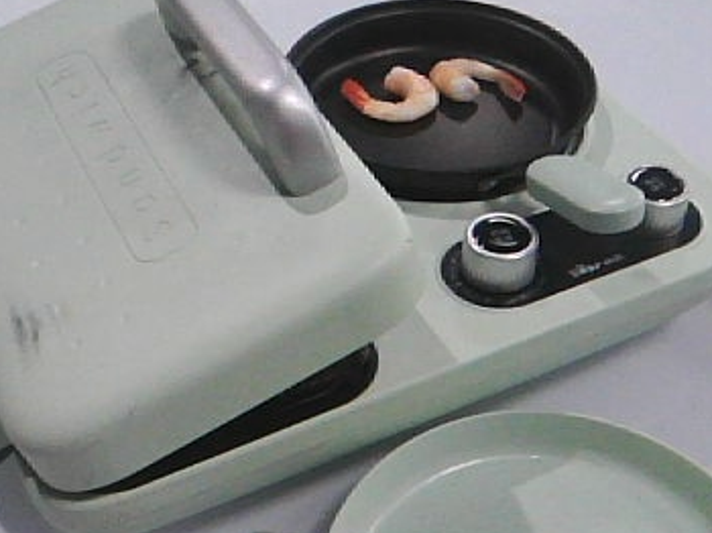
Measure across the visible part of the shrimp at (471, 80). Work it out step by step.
Actual size ≈ 4.9 cm
Edges: (432, 80), (519, 80)
Size in pixels = 519 − 432 = 87 px
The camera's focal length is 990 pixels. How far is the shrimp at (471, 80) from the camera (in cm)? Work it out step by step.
Depth = focal length × actual size / size in pixels = 990 × 4.9 / 87 = 55.8 cm
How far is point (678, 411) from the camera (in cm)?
47.6
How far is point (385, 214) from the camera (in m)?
0.37
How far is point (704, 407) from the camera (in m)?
0.48
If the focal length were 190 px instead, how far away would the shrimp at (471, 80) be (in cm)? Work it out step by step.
Depth = focal length × actual size / size in pixels = 190 × 4.9 / 87 = 10.7 cm
